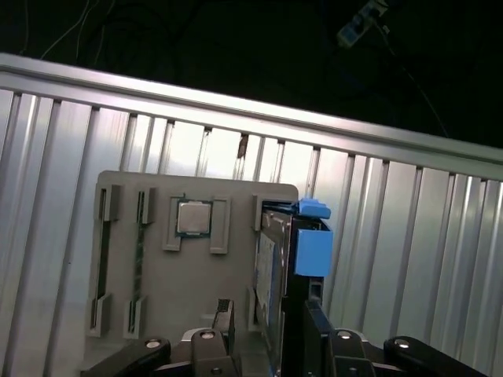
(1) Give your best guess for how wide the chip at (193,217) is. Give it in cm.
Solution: 3.2 cm
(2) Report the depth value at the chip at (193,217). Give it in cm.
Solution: 31.3 cm
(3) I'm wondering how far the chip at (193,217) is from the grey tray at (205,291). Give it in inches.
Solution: 3.1 in
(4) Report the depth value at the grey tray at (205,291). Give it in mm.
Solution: 321 mm
